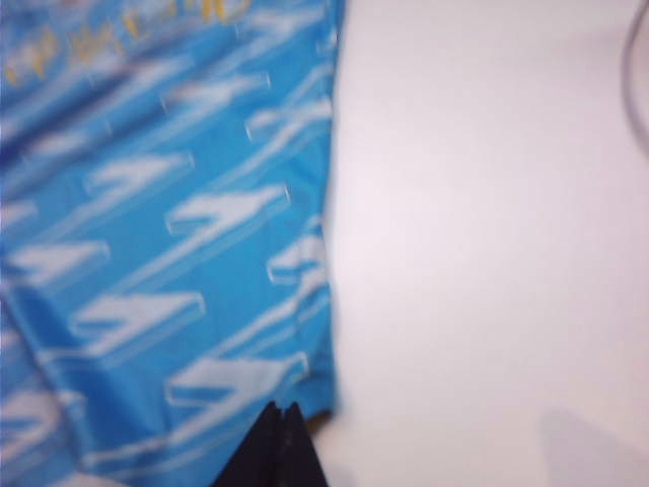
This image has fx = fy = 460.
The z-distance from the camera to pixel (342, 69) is 35 cm.
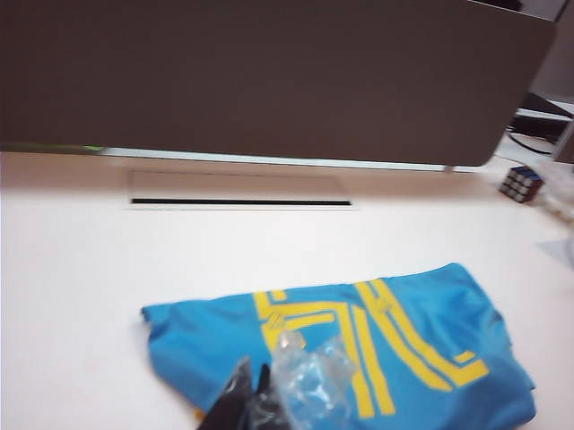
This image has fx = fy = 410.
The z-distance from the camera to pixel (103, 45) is 58 cm.
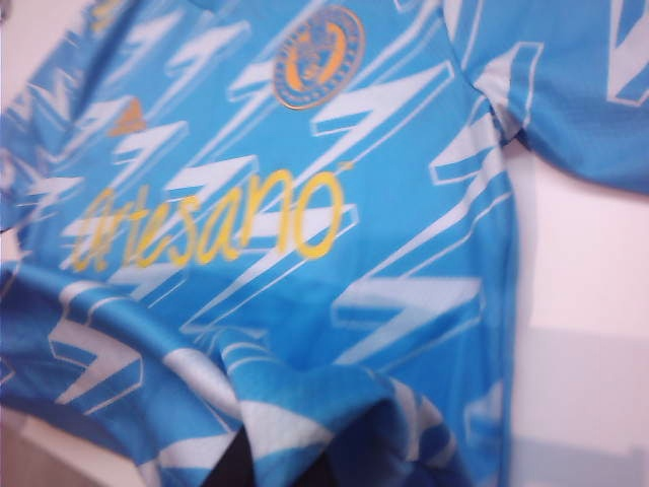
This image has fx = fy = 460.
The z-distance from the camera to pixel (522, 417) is 20 cm.
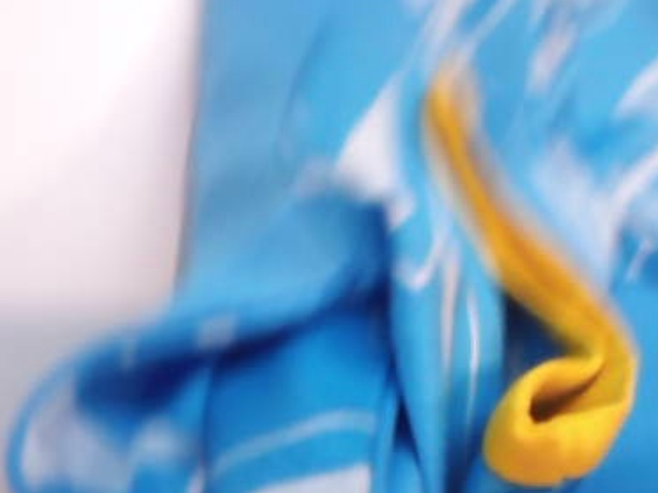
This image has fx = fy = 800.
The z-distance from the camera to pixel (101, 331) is 21 cm.
